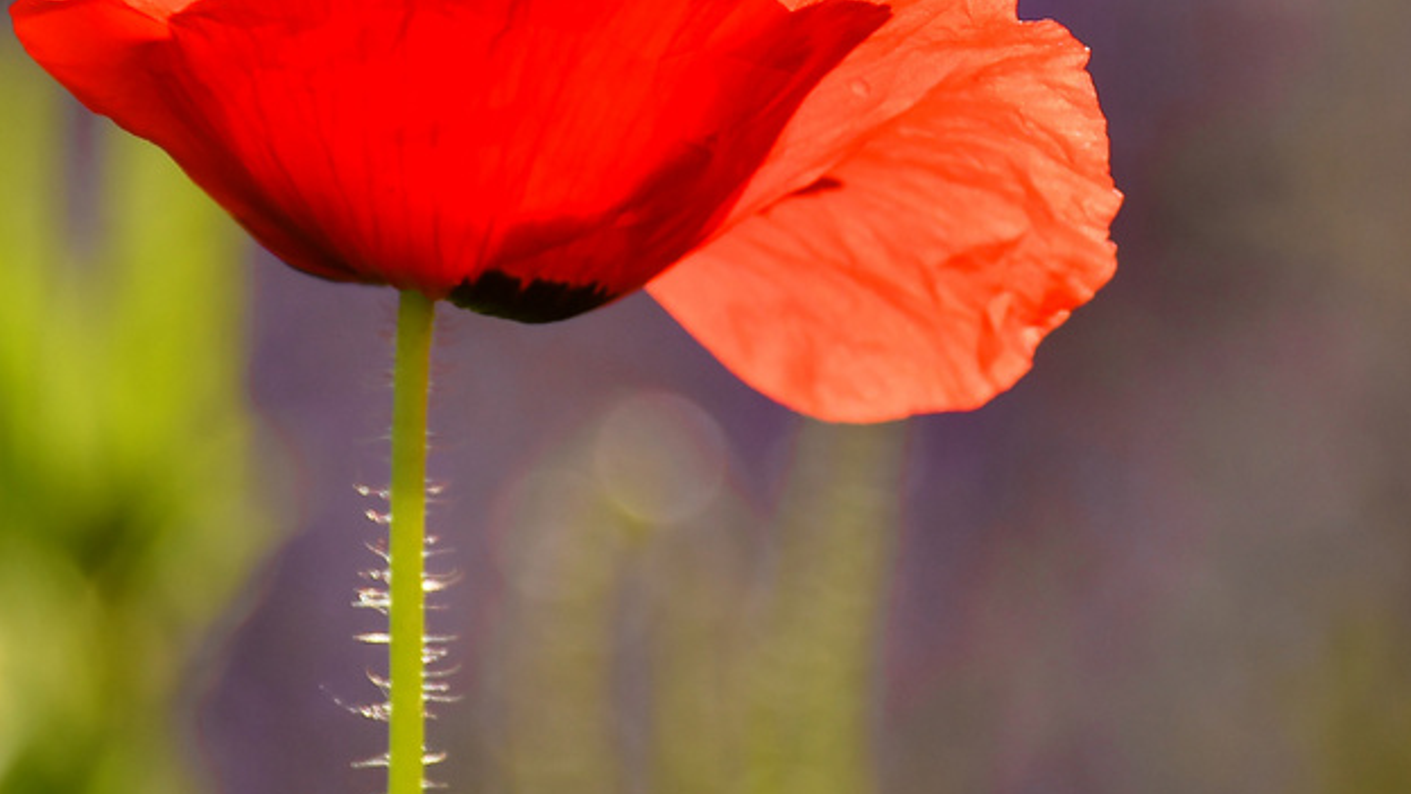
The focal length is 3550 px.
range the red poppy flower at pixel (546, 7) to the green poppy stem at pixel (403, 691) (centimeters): 3.8
